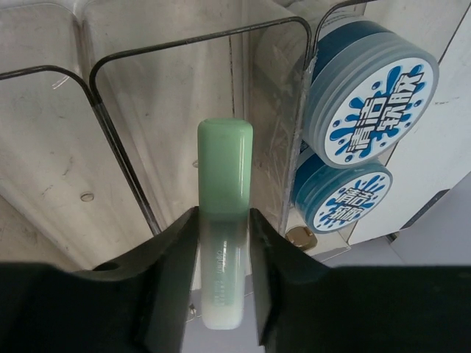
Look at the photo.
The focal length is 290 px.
- Is the closest approach of the TCP's axis to the green highlighter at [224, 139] within 2 cm?
(1) Yes
(2) No
- 2
